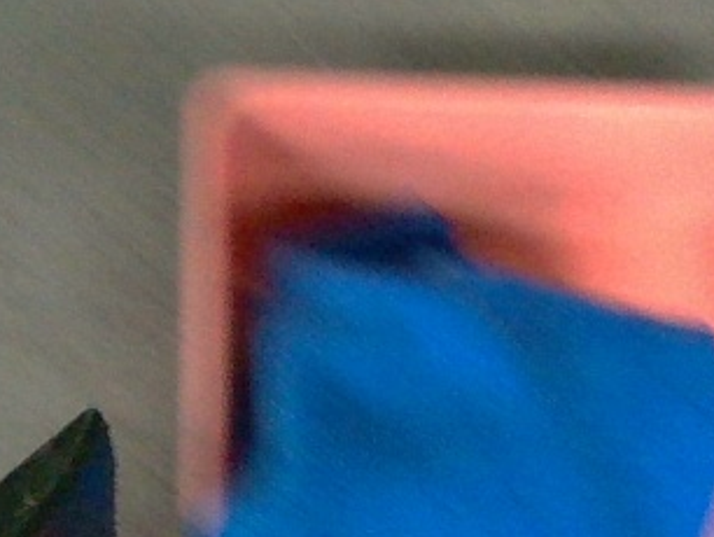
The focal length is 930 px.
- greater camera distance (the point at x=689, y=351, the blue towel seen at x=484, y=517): point at x=689, y=351
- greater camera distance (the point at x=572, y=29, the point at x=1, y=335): point at x=572, y=29
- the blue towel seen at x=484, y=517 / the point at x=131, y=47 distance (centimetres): 25
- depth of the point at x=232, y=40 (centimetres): 40
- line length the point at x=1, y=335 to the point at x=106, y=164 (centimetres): 8
